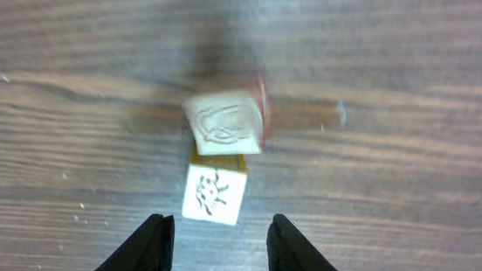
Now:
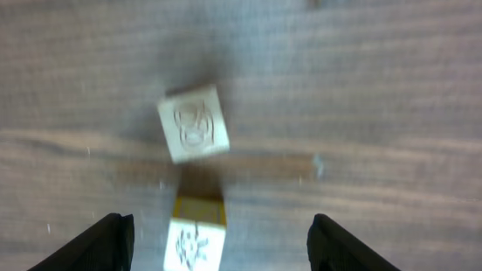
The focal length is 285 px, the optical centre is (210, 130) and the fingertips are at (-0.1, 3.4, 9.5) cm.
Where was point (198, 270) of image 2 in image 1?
[217, 214]
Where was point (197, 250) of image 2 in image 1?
[217, 194]
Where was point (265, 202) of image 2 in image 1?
[286, 150]
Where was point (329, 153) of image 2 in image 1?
[354, 99]
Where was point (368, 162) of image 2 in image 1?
[394, 109]
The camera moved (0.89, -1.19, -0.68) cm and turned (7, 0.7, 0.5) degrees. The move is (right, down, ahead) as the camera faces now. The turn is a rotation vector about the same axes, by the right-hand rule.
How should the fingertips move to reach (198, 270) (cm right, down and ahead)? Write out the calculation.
Same point in image 1: (217, 214)
Lens distortion: small
With the camera's turn undone = (217, 214) rotated by (-7, -0.7, -0.5) degrees = (215, 253)
Parallax in x = 215 - 198 = 17 px
Pixels from centre = 215 - 210 = 5 px
Depth = (focal length * move right - pixels from centre * move ahead) / parallax = (285 * 0.89 - 5 * (-0.68)) / 17 = (253.65 - (-3.4)) / 17 = 257.05 / 17 = 15.1 cm
Right of the camera = (x - centre x) * depth / focal length = (198 - 210) * 15.1 / 285 = -0.6 cm
Down from the camera = (y - centre y) * depth / focal length = (270 - 130) * 15.1 / 285 = 7.4 cm
Offset = (right, down, depth) - fingertips = (-0.6, 7.4, 15.1) - (-0.1, 3.4, 9.5) = (-0.5, 4.0, 5.6) cm
Would the fingertips close on that exact spot? no
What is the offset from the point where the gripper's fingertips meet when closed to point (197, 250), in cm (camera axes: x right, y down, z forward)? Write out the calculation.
Same point in image 1: (217, 194)
Lens distortion: small
With the camera's turn undone = (217, 194) rotated by (-7, -0.7, -0.5) degrees = (214, 232)
Parallax in y = 232 - 250 = -18 px
Pixels from centre = 232 - 130 = 102 px
Depth = (focal length * move down - pixels from centre * move ahead) / parallax = (285 * (-1.19) - 102 * (-0.68)) / (-18) = (-339.15 - (-69.36)) / (-18) = -269.79 / (-18) = 15.0 cm
Right of the camera = (x - centre x) * depth / focal length = (197 - 210) * 15.0 / 285 = -0.7 cm
Down from the camera = (y - centre y) * depth / focal length = (250 - 130) * 15.0 / 285 = 6.3 cm
Offset = (right, down, depth) - fingertips = (-0.7, 6.3, 15.0) - (-0.1, 3.4, 9.5) = (-0.6, 2.9, 5.5) cm
Would the fingertips close on that exact spot? no
